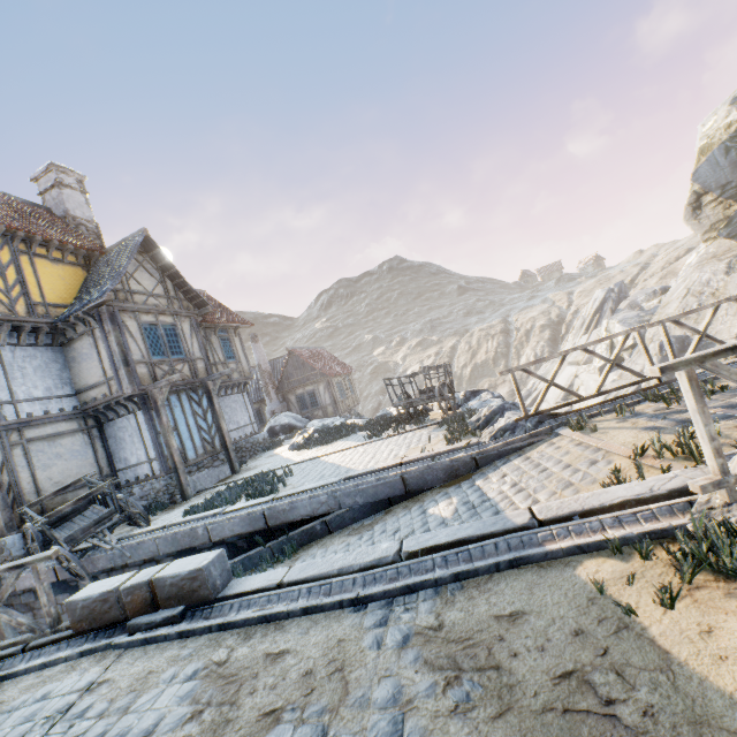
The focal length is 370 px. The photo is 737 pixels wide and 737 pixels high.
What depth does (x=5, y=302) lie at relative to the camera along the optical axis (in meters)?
11.0

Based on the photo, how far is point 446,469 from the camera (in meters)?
7.03

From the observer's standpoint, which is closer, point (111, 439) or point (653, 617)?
point (653, 617)

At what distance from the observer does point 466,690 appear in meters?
2.28

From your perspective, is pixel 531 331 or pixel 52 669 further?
pixel 531 331

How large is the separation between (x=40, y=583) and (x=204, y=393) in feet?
36.2

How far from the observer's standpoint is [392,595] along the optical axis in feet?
11.3

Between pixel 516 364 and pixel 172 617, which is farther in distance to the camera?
pixel 516 364

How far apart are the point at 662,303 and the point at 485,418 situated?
2885cm

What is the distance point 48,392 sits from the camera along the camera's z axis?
11922mm

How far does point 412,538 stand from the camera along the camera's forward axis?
4.16 metres

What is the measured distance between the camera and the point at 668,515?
3.28 metres

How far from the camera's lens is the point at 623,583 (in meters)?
2.72

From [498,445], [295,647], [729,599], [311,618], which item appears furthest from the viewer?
[498,445]

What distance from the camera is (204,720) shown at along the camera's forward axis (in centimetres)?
273

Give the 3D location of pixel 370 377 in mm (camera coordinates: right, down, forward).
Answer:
(318, 1591, 67875)

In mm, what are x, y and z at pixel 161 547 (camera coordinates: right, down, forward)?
(-4750, 4115, 8469)

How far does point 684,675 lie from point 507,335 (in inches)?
2406

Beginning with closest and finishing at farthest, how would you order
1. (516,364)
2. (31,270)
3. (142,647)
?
1. (142,647)
2. (31,270)
3. (516,364)

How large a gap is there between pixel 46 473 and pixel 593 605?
46.7 feet

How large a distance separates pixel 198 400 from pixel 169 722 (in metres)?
13.3

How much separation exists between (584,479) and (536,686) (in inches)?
124

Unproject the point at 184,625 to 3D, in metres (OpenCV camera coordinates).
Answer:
(-2.06, 2.88, 4.13)
